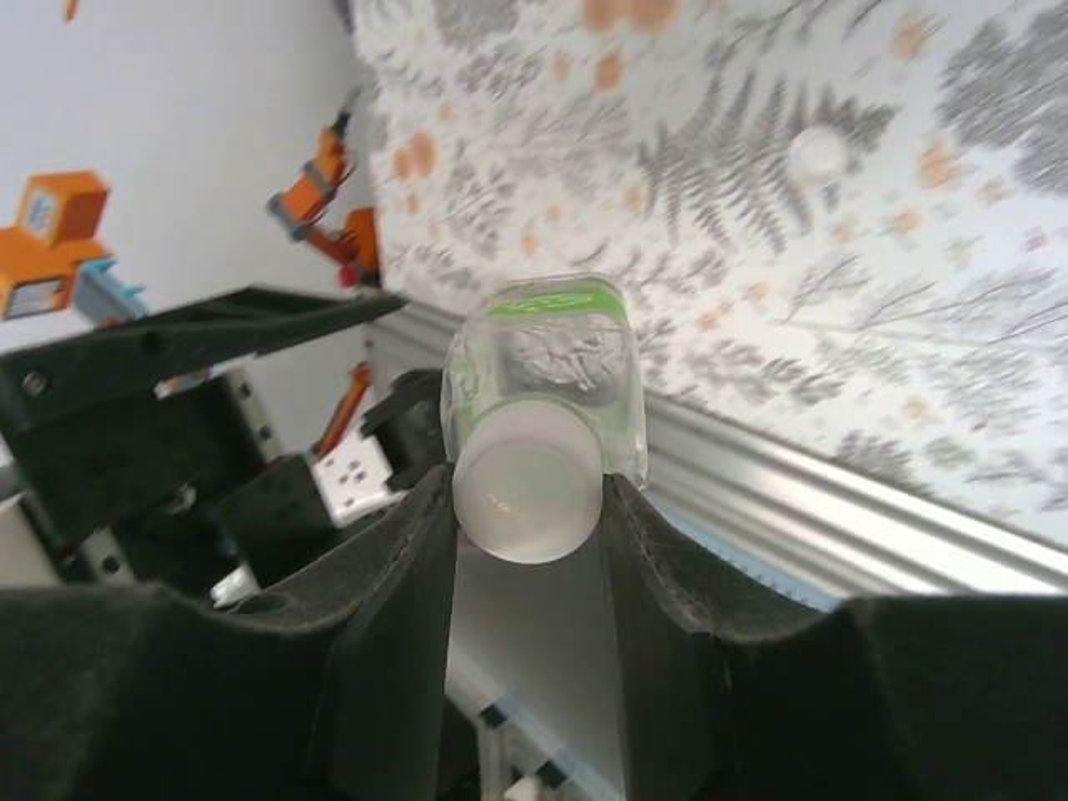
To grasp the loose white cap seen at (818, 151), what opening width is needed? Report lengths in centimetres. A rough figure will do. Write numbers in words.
Three centimetres.
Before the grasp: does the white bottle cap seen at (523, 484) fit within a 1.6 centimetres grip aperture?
No.
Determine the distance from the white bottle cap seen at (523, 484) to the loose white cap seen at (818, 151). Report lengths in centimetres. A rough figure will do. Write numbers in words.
Twenty-nine centimetres.
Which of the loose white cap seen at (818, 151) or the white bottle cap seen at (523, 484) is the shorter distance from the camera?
The white bottle cap.
